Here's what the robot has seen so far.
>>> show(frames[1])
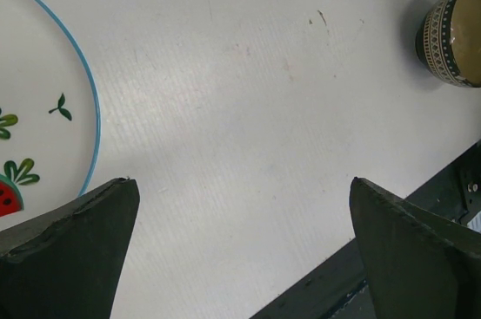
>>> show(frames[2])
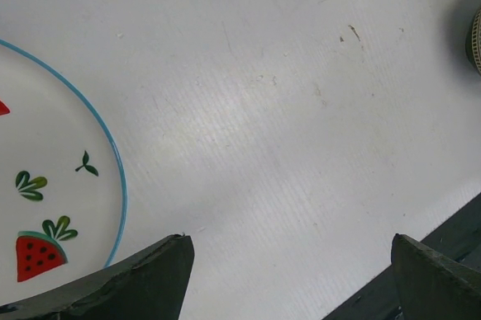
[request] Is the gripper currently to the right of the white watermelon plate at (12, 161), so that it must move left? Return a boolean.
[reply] True
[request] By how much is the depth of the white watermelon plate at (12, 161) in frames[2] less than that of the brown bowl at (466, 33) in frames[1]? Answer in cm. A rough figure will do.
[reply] 18 centimetres
